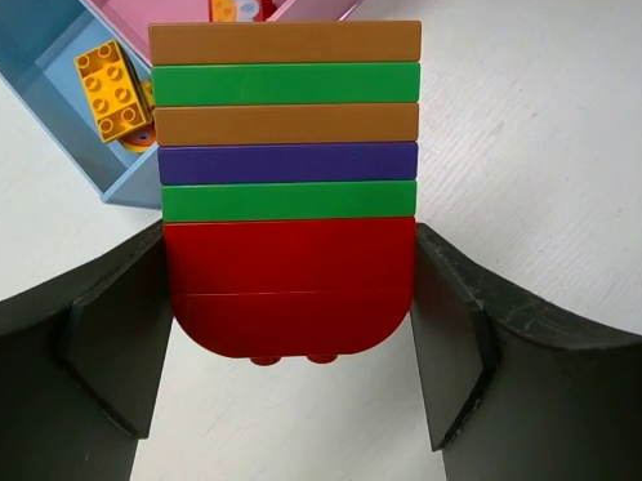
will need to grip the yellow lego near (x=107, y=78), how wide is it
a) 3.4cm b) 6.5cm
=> a
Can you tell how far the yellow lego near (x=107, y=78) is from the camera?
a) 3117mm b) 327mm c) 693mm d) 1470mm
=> b
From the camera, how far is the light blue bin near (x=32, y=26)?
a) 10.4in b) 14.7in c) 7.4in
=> b
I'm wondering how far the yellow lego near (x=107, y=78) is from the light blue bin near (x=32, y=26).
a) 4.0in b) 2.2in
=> a
